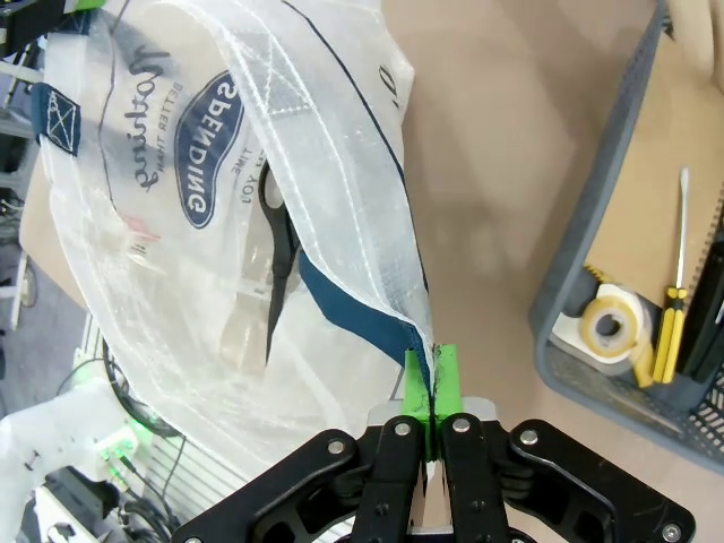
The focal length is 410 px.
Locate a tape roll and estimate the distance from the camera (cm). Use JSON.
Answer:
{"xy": [611, 328], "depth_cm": 29.3}

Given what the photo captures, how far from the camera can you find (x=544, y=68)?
321mm

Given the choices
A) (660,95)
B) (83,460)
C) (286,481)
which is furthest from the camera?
(83,460)

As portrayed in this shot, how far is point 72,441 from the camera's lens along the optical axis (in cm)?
52.9

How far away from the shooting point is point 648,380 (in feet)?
0.912

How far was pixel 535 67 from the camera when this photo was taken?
0.323 meters

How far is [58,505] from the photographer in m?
0.707

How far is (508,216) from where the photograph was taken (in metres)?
0.331

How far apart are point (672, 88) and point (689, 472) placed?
0.363 meters

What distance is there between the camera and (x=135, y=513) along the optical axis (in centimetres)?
65.5

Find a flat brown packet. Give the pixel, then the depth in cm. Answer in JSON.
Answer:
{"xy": [651, 192], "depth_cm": 27.7}

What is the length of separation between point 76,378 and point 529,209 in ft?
2.721

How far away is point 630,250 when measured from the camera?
11.22 inches

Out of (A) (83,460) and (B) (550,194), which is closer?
(B) (550,194)

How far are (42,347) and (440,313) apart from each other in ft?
8.907

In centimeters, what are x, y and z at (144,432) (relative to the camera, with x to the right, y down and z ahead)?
(-37.6, 26.4, 63.5)

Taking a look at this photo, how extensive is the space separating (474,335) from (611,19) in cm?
34.8

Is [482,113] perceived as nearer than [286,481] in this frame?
No

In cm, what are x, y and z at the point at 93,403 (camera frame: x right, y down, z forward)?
(-46.3, 21.1, 60.5)

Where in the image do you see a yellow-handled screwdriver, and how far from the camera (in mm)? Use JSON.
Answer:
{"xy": [675, 311], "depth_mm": 265}
